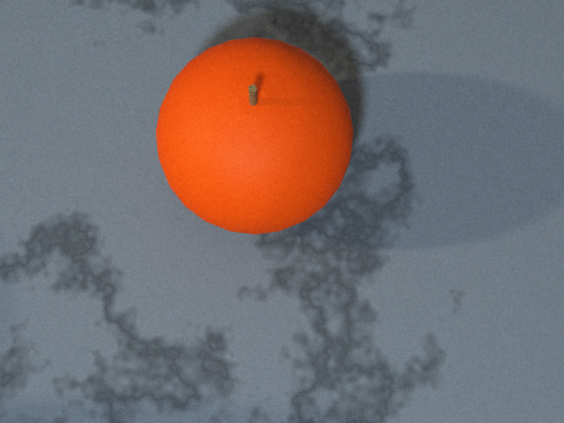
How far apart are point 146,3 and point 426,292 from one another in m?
0.146

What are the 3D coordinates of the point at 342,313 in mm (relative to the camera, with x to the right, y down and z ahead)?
(21, 34, 364)

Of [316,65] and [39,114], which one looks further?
[39,114]

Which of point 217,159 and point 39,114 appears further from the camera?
point 39,114

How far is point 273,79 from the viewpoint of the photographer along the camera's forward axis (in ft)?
1.071

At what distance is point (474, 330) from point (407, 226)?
0.042 metres

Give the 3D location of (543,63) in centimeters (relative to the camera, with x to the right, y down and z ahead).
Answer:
(9.5, -5.4, 39.1)

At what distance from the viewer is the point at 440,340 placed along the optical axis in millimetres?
362

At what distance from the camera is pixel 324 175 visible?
1.092 ft

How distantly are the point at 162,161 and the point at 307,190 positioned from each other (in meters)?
0.048

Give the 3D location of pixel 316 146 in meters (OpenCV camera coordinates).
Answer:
(0.011, -0.020, 0.327)

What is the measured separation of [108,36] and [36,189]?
0.063m

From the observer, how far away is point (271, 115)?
0.322 m

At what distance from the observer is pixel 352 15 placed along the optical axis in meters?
0.396

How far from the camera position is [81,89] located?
1.269 ft

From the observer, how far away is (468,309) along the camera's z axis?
0.365m

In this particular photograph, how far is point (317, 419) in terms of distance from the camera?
0.354 m

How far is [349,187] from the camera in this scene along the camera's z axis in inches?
14.85

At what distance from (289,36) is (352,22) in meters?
0.024

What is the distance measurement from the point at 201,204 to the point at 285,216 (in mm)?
26
